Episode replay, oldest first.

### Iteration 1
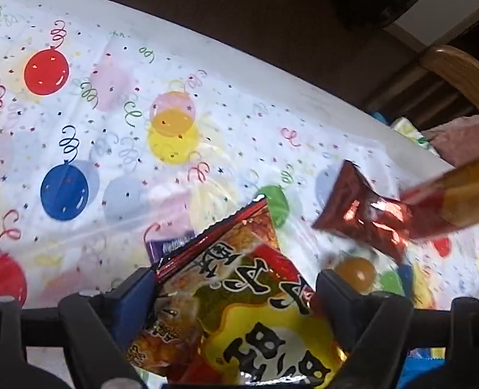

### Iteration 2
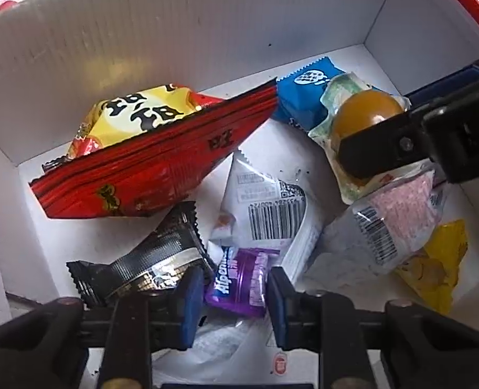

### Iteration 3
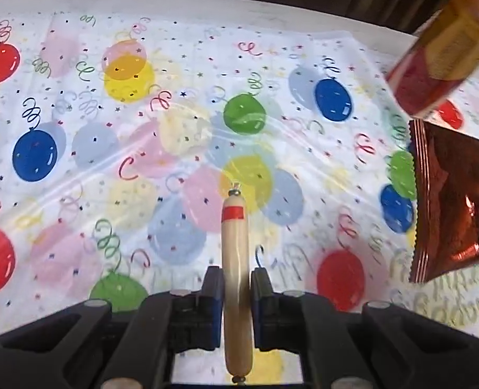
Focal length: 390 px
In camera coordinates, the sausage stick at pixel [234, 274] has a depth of 16 cm.
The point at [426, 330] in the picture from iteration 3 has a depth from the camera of 8 cm.
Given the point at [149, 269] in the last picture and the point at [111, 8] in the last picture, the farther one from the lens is the point at [111, 8] in the last picture.
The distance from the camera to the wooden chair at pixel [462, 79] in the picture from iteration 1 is 68 cm.
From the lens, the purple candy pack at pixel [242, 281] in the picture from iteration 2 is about 17 cm away.
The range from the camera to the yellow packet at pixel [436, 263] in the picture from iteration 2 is 20 cm.
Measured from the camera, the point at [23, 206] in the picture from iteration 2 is 20 cm away.
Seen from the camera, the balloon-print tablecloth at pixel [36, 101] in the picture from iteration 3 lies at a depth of 30 cm.
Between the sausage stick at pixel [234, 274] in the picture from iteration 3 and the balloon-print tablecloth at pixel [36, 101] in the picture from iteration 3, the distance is 25 cm.
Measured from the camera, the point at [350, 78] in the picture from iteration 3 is 39 cm away.
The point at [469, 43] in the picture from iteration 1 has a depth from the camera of 253 cm.
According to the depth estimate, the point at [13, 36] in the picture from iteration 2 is 14 cm from the camera.
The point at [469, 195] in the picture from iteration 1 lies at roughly 35 cm from the camera.
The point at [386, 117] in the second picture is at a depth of 16 cm.
